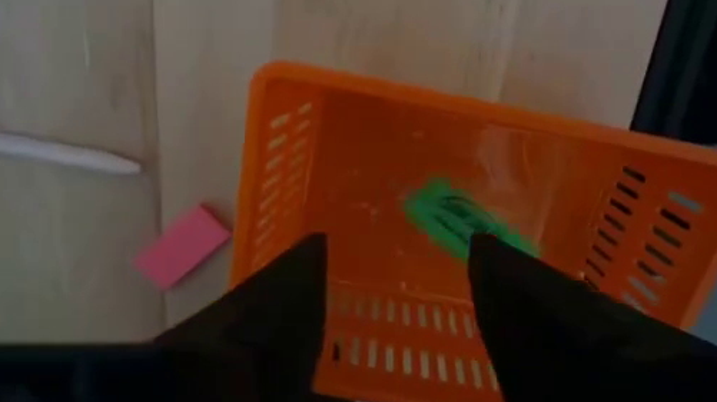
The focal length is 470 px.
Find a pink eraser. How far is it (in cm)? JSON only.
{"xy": [195, 235], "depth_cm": 21.3}
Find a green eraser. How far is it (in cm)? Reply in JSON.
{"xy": [447, 215], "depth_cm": 19.5}
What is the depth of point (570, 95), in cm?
19.7
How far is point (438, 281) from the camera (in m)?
0.224
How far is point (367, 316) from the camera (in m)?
0.210
